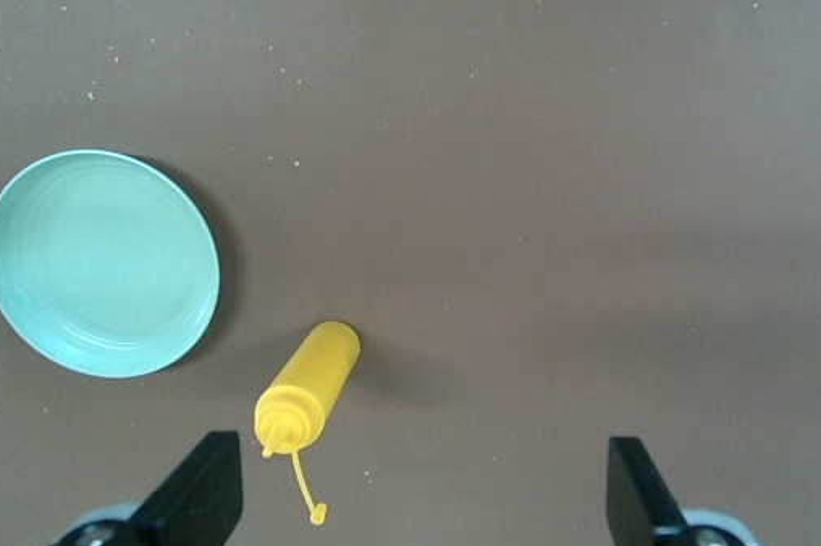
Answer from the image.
Is the mint-green plate located at [102, 260] narrow enough to fit between fingers that open to 34 cm? (Y/N) Y
The yellow squeeze bottle is the destination. Which way should the mint-green plate located at [102, 260] be pushed: left or right? right
On the screen, to get to the yellow squeeze bottle, which vertical direction does the mint-green plate located at [102, 260] need to take? down
